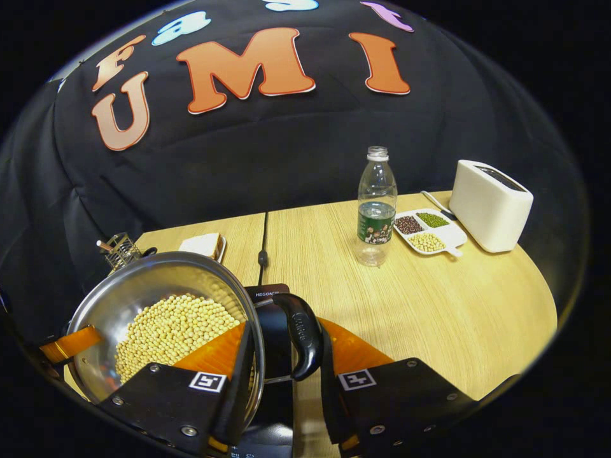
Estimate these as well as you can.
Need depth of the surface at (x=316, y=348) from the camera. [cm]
9.9
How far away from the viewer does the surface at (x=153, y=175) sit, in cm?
52.3
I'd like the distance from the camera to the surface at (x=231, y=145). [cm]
51.7
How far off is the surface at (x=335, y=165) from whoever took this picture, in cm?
59.9
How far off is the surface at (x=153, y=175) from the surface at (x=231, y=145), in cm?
30.3
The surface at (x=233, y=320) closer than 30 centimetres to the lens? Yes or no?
Yes.
